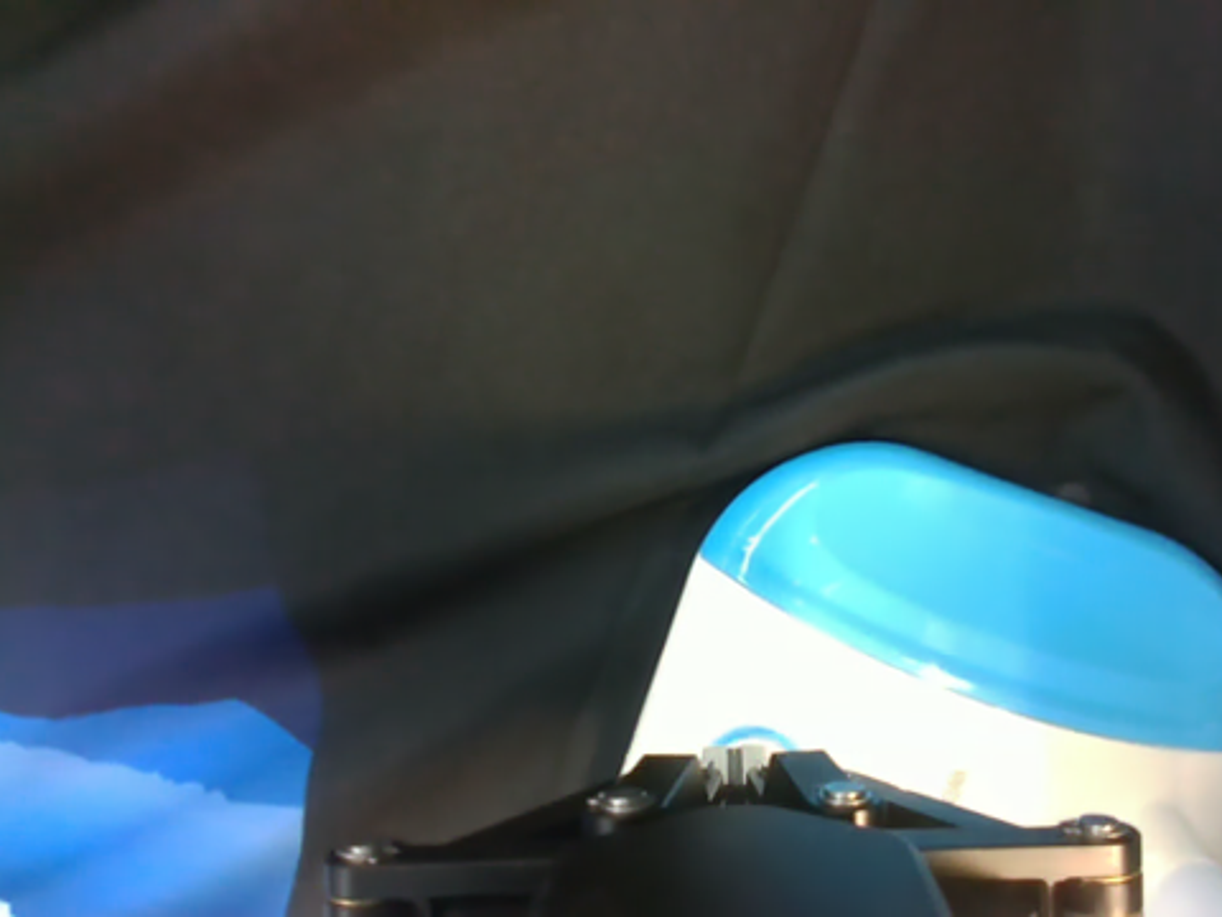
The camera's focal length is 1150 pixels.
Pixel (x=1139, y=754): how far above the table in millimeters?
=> about 23 mm
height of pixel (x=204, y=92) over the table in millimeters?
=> about 0 mm
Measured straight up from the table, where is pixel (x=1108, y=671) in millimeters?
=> about 21 mm
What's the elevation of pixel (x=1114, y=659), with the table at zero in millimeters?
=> about 20 mm
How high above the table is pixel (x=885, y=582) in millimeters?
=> about 19 mm
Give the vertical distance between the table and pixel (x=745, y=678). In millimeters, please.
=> about 20 mm
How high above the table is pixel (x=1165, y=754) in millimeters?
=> about 23 mm
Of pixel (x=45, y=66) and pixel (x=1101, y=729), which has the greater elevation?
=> pixel (x=1101, y=729)
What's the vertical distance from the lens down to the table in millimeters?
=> about 291 mm
